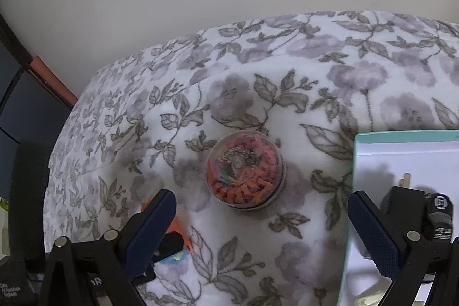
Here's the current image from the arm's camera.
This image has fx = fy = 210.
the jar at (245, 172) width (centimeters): 7
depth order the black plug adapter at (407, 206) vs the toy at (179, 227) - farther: toy
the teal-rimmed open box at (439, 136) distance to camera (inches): 5
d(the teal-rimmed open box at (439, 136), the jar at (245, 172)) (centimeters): 17
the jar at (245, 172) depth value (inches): 7
